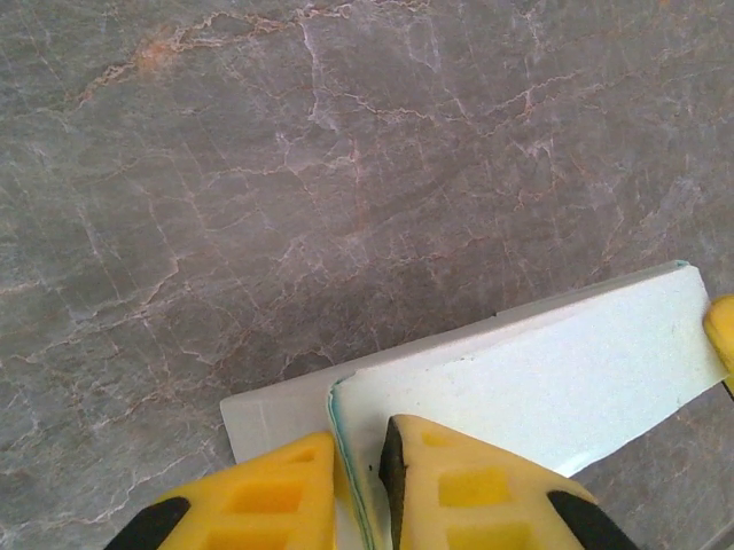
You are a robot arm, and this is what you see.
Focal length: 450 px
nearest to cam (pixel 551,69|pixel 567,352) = pixel 567,352
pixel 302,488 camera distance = 3 in
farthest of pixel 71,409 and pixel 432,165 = pixel 432,165
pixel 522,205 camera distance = 10 in
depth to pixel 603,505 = 12 in
